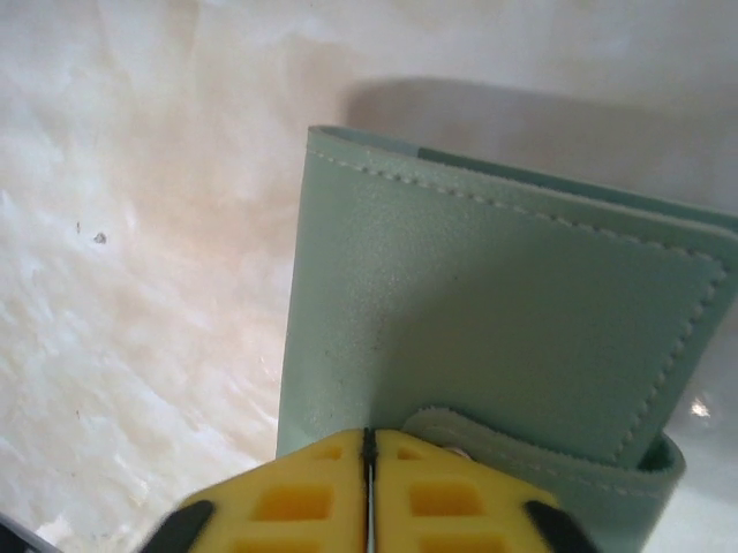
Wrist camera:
In terms of depth, which comes first from the camera: the spot at pixel (x=31, y=235) or the spot at pixel (x=707, y=401)? Return JSON.
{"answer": "spot at pixel (x=707, y=401)"}
Tell me how far into the scene the spot at pixel (x=653, y=442) sits, measured from the camera. Give it in m. Return JSON.
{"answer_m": 0.070}
What's the range from the camera to the spot at pixel (x=557, y=21)? Give it in m. Return JSON.
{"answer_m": 0.075}
From where this photo was taken, how far away is the spot at pixel (x=573, y=89)? Give it in m. Return JSON.
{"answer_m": 0.077}
